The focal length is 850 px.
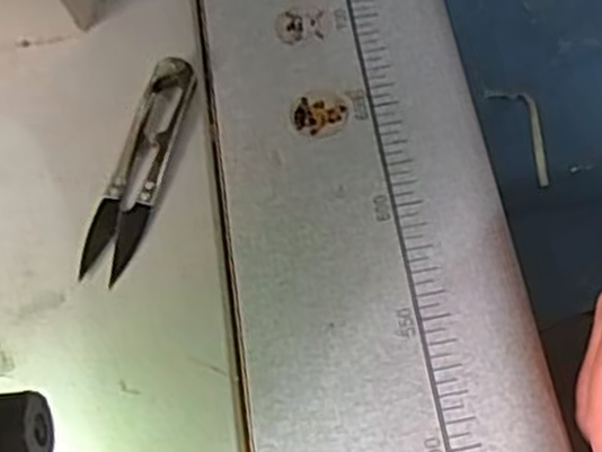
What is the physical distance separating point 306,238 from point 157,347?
68 mm

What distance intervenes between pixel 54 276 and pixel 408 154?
0.473 feet

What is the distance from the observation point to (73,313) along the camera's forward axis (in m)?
0.330

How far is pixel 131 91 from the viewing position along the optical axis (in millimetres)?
379

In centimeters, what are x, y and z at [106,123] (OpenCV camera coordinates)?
(-7.9, -4.2, 37.5)

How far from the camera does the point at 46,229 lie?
352 millimetres

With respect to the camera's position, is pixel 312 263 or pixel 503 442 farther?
pixel 312 263

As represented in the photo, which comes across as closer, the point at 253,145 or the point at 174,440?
the point at 174,440

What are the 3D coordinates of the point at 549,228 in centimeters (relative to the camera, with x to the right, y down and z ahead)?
(33.5, 0.2, 111.7)

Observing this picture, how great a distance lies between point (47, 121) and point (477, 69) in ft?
3.165

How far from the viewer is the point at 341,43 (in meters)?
0.382

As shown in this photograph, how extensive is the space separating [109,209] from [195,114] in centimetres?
5.3

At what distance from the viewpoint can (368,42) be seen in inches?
15.02

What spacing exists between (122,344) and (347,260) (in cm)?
8.7

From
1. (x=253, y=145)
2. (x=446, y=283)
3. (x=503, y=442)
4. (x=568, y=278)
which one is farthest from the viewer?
(x=568, y=278)

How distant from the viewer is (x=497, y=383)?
29.3cm

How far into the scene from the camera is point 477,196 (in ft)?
1.107

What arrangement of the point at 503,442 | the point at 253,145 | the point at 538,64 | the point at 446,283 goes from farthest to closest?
the point at 538,64
the point at 253,145
the point at 446,283
the point at 503,442

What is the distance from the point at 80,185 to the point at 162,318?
2.83 inches

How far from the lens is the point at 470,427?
28.6 cm

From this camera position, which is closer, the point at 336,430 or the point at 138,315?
the point at 336,430

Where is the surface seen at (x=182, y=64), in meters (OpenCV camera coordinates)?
(-0.048, -0.067, 0.375)

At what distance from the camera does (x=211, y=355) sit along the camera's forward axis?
315 mm
